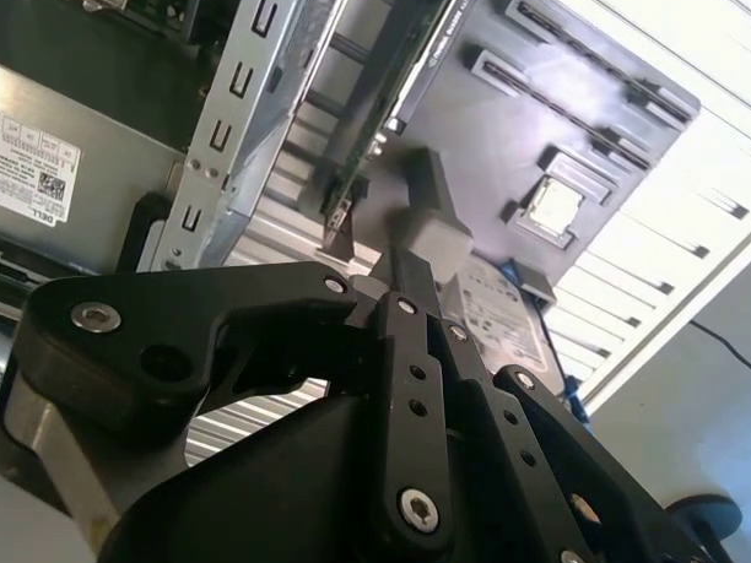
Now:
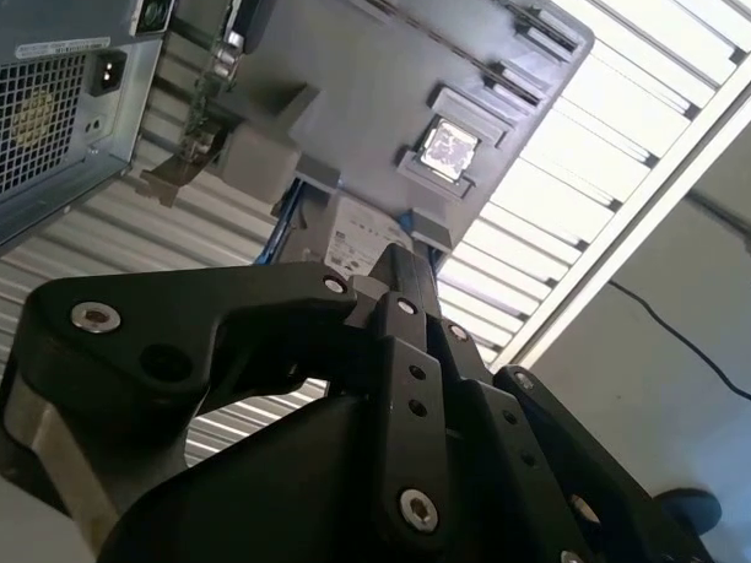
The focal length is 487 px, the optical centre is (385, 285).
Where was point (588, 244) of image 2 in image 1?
[673, 287]
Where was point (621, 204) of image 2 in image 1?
[708, 251]
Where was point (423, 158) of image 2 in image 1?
[532, 215]
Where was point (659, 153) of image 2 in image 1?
[748, 206]
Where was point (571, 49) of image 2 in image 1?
[684, 120]
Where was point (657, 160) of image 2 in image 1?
[745, 211]
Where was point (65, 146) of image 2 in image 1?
hidden
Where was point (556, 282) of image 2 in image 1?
[639, 322]
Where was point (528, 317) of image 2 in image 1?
[609, 353]
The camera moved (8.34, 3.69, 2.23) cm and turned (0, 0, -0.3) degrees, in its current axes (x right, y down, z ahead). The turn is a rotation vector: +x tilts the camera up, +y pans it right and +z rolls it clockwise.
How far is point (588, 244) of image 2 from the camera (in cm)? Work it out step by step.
Match in image 1: (673, 287)
Lens distortion: small
Corrected for the turn = (673, 287) rotated by (0, 0, 0.3) degrees = (673, 289)
Disparity in x = 673 - 588 = 85 px
Pixels from centre = 673 - 385 = 288 px
Depth = (focal length · move right - pixels from centre · move ahead) / disparity = (487 · 8.34 - 288 · 2.23) / 85 = (4061.58 - 642.24) / 85 = 3419.34 / 85 = 40.2 cm
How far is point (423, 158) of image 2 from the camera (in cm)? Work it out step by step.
Match in image 1: (532, 215)
Lens distortion: small
Corrected for the turn = (532, 215) rotated by (0, 0, 0.3) degrees = (532, 216)
Disparity in x = 532 - 423 = 109 px
Pixels from centre = 532 - 385 = 147 px
Depth = (focal length · move right - pixels from centre · move ahead) / disparity = (487 · 8.34 - 147 · 2.23) / 109 = (4061.58 - 327.81) / 109 = 3733.77 / 109 = 34.3 cm
